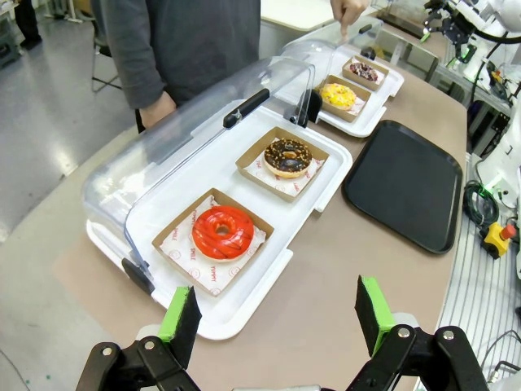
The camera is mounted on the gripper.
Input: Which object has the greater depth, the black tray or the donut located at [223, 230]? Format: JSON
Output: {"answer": "black tray"}
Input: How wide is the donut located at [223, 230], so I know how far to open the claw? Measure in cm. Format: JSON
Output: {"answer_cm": 8.8}
